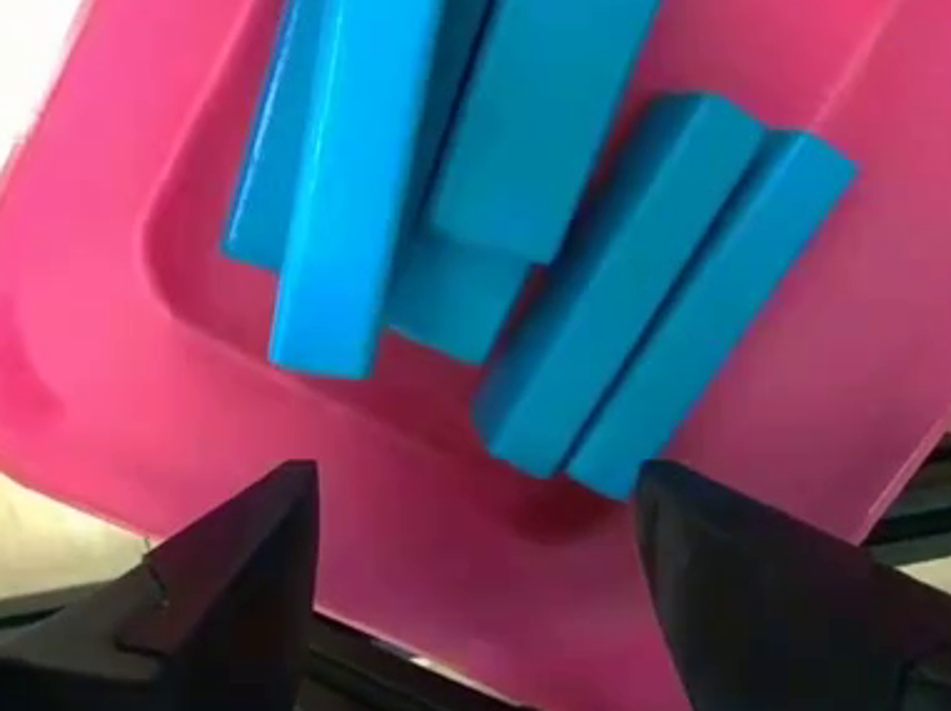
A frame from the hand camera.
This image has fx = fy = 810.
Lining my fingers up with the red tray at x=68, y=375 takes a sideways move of 2 inches to the left.
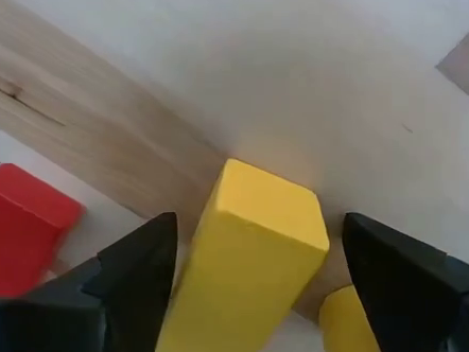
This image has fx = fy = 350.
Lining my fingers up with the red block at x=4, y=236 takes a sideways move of 3 inches to the left.
